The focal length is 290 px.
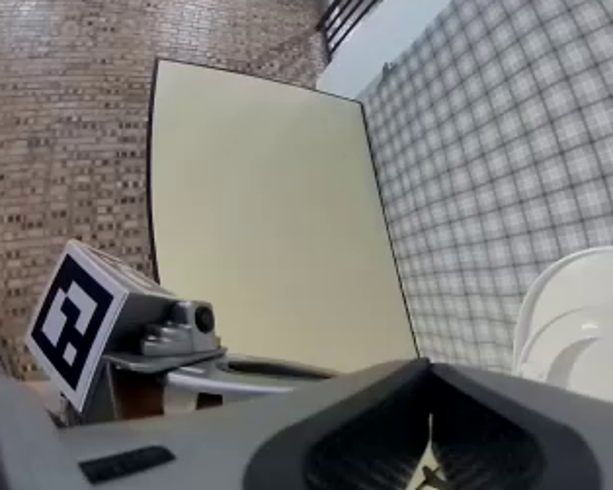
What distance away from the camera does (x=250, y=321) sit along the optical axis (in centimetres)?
99.4

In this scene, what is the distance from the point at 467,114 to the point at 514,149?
207mm

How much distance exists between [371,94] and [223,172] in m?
0.74

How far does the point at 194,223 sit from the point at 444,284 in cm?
86.8

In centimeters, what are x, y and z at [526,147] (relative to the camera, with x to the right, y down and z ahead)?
(53.1, -24.7, 56.3)

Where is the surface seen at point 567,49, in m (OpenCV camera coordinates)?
(0.548, -0.455, 0.395)

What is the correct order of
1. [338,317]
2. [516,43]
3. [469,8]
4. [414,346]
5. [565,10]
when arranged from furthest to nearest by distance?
[414,346] → [338,317] → [469,8] → [516,43] → [565,10]

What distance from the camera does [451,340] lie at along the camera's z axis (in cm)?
100.0

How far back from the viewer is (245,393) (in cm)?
13.5

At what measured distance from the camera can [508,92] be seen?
1.883 feet

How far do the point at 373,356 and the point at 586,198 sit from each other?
97.6 cm

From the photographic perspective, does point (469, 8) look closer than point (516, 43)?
No

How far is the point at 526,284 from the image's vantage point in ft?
2.08

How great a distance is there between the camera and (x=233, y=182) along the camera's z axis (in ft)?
3.40

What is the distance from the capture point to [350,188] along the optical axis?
4.068 feet

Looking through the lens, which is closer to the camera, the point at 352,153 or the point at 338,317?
the point at 338,317

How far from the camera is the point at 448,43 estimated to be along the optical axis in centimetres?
73.6

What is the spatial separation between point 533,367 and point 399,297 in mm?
854

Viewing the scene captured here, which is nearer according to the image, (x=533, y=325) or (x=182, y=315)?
(x=182, y=315)

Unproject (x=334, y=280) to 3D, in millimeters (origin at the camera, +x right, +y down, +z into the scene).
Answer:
(104, 135, 1147)

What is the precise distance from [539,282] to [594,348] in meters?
0.17

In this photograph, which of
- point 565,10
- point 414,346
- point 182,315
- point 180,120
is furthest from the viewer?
point 414,346

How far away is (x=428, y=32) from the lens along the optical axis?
0.81 metres
